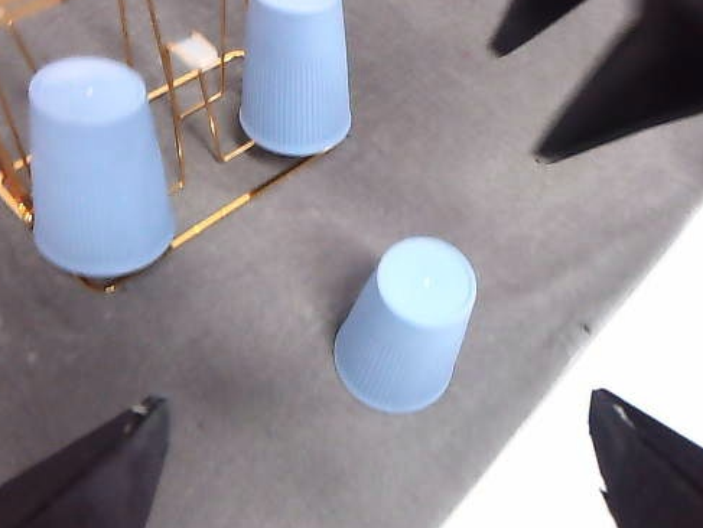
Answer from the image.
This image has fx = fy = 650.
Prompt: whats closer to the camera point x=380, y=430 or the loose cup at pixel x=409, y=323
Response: The loose cup at pixel x=409, y=323, I think.

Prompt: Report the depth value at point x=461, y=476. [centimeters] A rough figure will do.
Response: About 41 centimeters.

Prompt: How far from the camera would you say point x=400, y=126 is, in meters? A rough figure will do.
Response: 0.57 meters, roughly.

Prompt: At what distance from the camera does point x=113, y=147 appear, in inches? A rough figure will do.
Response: It's roughly 14 inches from the lens.

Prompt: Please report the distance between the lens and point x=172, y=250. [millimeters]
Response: About 476 millimeters from the camera.

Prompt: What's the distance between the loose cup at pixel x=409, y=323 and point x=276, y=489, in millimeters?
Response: It comes to 147 millimeters.

